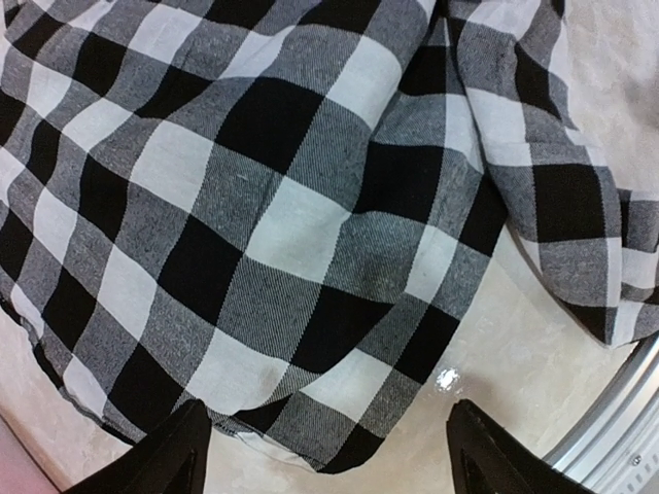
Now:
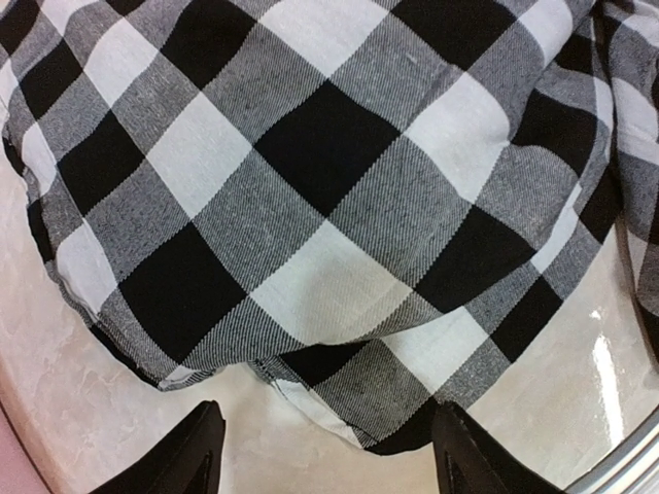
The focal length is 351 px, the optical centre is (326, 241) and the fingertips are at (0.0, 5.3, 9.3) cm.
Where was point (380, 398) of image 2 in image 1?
[315, 433]
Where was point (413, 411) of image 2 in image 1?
[345, 438]
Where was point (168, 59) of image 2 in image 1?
[86, 218]
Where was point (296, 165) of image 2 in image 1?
[186, 292]
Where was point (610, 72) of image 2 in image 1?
[462, 82]
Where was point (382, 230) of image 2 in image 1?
[253, 327]
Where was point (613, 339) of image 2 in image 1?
[536, 332]
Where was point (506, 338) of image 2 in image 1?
[410, 364]
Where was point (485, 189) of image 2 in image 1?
[331, 267]
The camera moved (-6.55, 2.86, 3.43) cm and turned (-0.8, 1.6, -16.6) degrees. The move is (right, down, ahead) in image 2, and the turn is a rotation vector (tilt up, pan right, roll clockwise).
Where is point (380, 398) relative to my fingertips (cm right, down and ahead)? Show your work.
Same point in image 1: (315, 433)
Lens distortion: too large to triangulate
Depth by eye ≈ 14.5 cm
Right of the camera ≈ 2.4 cm
Down from the camera ≈ 7.0 cm
From the fingertips = (right, down, depth) - fingertips = (2.4, 7.0, 14.5) - (0.0, 5.3, 9.3) = (2.4, 1.7, 5.2) cm
Between the fingers? no
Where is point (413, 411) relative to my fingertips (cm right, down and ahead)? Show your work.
Same point in image 1: (345, 438)
Lens distortion: too large to triangulate
Depth by eye ≈ 14.4 cm
Right of the camera ≈ 4.0 cm
Down from the camera ≈ 7.7 cm
From the fingertips = (right, down, depth) - fingertips = (4.0, 7.7, 14.4) - (0.0, 5.3, 9.3) = (4.0, 2.4, 5.1) cm
Between the fingers? no
